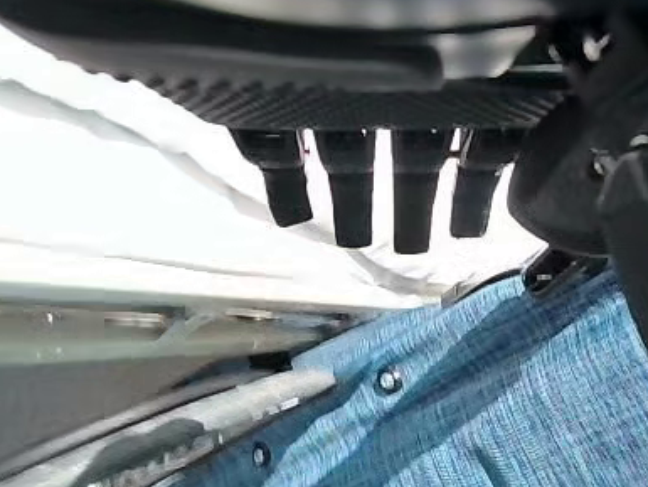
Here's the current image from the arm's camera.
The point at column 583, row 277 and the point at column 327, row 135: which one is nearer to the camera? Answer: The point at column 327, row 135.
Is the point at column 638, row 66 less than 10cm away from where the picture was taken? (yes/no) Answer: Yes.
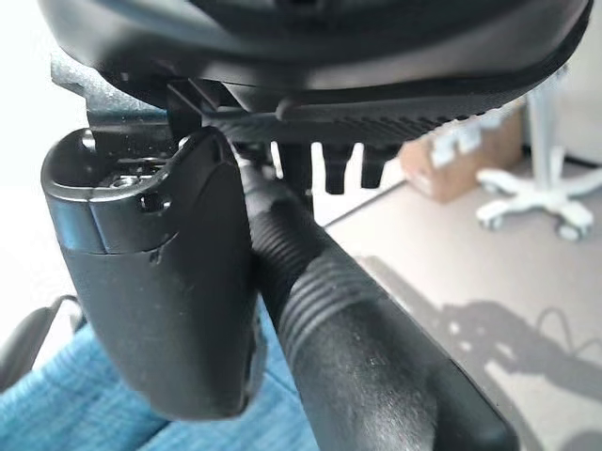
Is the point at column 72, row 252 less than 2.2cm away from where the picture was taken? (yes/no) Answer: No.
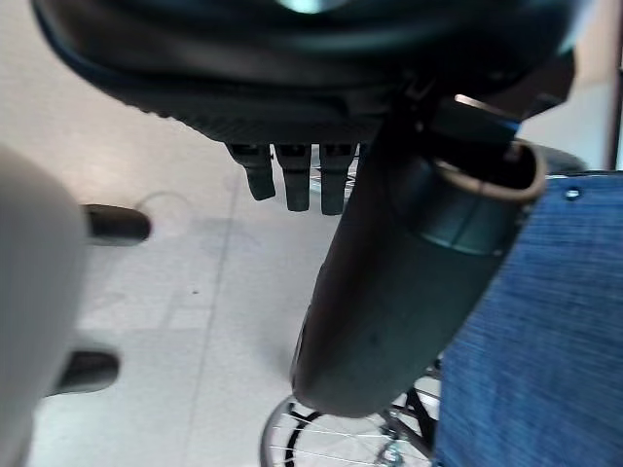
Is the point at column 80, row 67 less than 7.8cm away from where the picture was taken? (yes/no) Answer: Yes.
